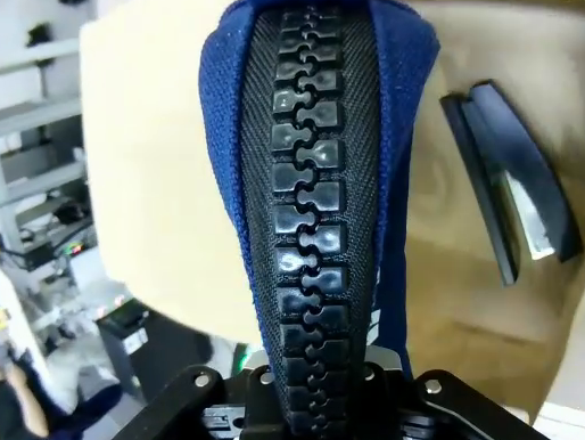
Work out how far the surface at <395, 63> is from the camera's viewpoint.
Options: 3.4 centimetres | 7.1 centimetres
7.1 centimetres

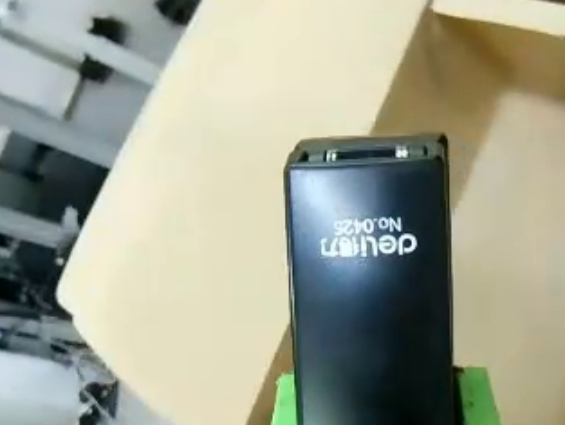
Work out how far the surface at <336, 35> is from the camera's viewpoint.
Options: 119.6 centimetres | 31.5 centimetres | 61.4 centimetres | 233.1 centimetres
31.5 centimetres

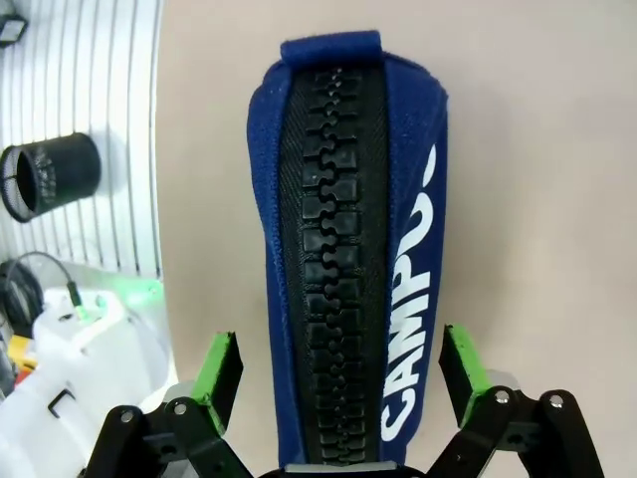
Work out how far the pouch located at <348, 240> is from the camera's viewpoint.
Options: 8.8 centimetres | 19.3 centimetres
8.8 centimetres

